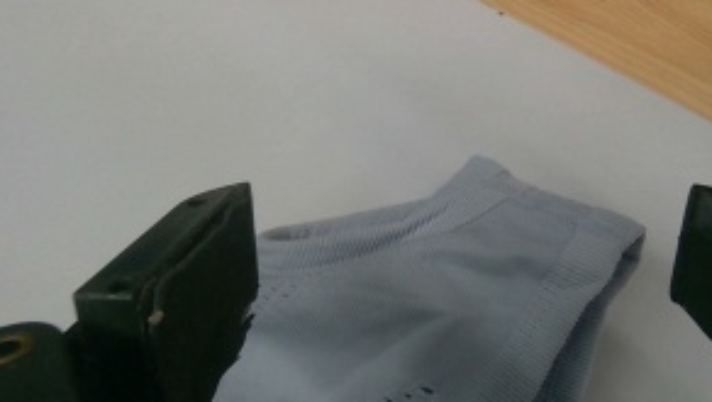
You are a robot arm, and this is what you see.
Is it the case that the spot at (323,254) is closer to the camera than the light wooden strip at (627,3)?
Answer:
Yes.
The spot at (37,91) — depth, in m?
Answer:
Around 0.289 meters.
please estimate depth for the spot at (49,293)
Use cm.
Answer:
Around 22.6 centimeters.
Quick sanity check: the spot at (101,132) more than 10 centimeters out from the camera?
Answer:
Yes.
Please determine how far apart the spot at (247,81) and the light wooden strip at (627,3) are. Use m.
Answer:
Around 0.205 meters.
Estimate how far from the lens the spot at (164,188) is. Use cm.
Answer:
Around 24.1 centimeters.
